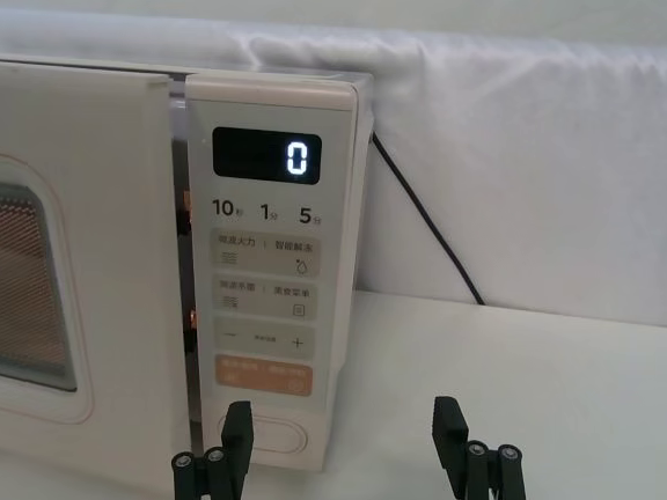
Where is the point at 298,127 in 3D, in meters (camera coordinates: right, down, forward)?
(-0.017, -0.058, 0.217)

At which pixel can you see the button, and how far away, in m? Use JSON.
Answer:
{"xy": [265, 431], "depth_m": 0.292}

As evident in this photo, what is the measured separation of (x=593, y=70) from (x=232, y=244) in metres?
0.408

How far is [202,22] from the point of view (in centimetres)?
49.2

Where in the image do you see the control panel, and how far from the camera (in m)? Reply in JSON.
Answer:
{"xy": [270, 260], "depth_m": 0.245}

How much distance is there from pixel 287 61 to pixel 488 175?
9.83 inches

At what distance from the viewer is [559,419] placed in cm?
39.5

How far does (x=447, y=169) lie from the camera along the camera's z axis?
0.514 meters

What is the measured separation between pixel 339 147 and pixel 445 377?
0.295m

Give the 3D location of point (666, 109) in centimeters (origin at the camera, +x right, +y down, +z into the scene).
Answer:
(32.4, -13.7, 45.3)

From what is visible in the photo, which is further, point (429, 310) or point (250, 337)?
point (429, 310)

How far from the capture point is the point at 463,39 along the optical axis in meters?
0.469

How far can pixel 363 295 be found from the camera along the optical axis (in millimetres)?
575

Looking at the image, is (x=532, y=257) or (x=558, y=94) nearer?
(x=558, y=94)

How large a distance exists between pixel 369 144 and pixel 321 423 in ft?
1.074

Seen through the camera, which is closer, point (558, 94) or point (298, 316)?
point (298, 316)

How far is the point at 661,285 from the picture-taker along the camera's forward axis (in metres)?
0.528

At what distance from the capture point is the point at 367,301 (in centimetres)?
56.3

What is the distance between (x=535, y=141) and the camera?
48.6cm
